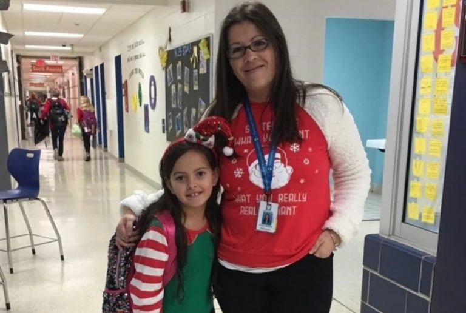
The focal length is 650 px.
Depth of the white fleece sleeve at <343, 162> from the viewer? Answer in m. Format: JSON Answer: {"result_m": 2.10}
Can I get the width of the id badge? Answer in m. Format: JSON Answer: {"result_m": 0.06}
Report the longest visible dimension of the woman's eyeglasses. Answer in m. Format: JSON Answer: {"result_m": 0.14}
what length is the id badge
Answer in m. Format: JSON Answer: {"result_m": 0.09}
